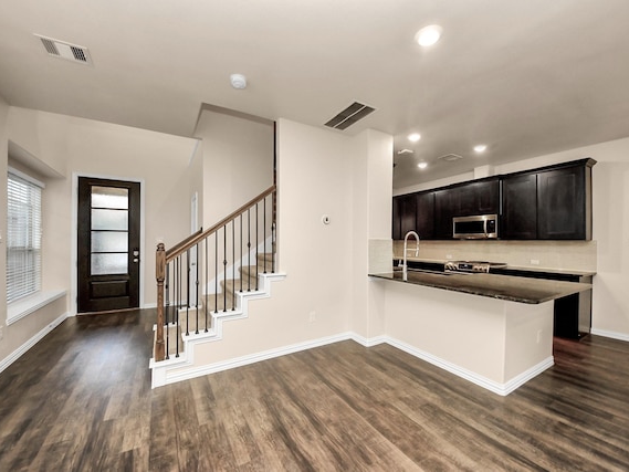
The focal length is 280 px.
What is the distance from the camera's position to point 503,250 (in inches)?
196

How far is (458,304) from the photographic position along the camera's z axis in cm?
279

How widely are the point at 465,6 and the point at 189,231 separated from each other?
5481 millimetres

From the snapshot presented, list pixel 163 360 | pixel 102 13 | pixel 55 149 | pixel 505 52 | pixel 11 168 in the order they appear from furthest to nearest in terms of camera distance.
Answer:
1. pixel 55 149
2. pixel 11 168
3. pixel 163 360
4. pixel 505 52
5. pixel 102 13

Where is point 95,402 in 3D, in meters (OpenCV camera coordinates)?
(-1.79, 1.36, 2.24)

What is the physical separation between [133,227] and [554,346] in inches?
269

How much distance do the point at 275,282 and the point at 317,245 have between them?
708mm

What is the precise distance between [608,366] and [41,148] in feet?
24.0

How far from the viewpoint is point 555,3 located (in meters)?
1.63

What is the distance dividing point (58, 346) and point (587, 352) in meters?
6.40

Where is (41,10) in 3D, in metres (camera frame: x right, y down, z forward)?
(-1.68, -1.39, 1.69)

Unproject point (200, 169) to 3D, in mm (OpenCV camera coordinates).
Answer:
(-1799, -1047, 4336)

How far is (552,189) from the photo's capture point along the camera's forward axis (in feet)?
13.4

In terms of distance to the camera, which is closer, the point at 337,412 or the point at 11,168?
the point at 337,412

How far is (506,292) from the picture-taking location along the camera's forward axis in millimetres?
2309

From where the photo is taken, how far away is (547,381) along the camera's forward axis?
2.60m

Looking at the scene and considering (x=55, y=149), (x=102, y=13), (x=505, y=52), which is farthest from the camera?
(x=55, y=149)

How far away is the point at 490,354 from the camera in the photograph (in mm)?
2516

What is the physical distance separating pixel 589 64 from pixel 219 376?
4.14 m

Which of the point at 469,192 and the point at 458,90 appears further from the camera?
the point at 469,192

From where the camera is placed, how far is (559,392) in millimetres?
2406

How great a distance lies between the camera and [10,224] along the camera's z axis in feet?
11.6

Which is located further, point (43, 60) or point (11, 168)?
point (11, 168)
